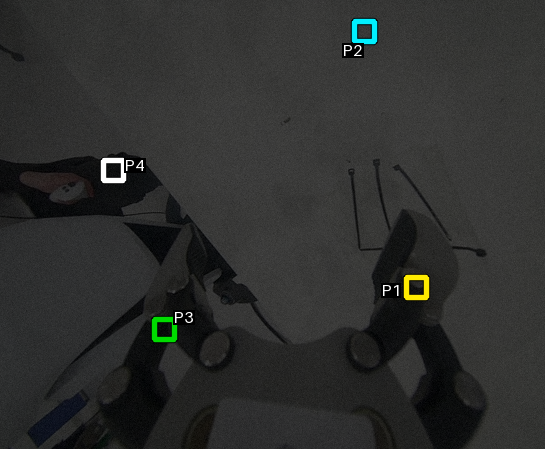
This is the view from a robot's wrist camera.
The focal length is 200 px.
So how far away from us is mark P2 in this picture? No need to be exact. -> 14 cm
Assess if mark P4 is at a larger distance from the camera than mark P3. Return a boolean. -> True
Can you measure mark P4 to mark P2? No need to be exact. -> 79 cm
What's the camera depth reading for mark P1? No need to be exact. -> 7 cm
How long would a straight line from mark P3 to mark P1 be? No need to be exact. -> 10 cm
